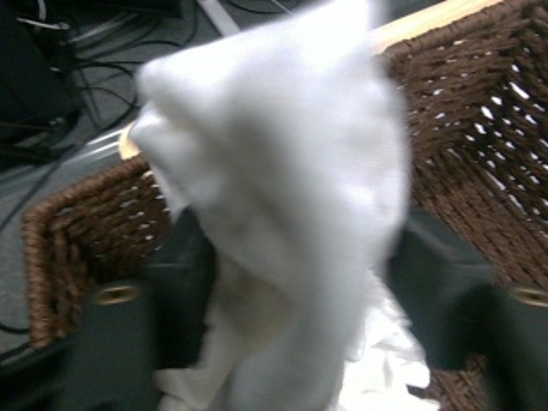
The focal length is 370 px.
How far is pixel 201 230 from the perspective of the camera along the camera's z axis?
0.090 m

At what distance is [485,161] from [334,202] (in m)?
0.233

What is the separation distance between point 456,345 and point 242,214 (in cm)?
5.2

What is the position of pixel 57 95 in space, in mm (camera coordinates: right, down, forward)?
(-670, -342, 1129)

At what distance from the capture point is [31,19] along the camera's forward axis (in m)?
1.127

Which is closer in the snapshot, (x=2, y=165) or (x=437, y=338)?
(x=437, y=338)

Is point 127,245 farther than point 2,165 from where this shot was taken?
No

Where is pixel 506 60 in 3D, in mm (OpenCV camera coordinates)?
(130, -81, 208)

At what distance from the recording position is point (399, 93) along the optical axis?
0.192 m

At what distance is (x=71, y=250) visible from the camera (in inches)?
5.85

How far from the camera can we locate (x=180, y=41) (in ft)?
4.635

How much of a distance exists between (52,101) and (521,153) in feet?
4.157

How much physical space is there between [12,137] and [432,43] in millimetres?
1314

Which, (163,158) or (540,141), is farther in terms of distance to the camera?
(540,141)

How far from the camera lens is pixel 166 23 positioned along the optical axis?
1469 mm

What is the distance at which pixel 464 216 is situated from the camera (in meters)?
0.249

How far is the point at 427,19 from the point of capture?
0.392 meters

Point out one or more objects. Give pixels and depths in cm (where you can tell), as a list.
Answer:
- dark brown wicker basket (547,129): 20.9 cm
- crumpled white cloth (290,172)
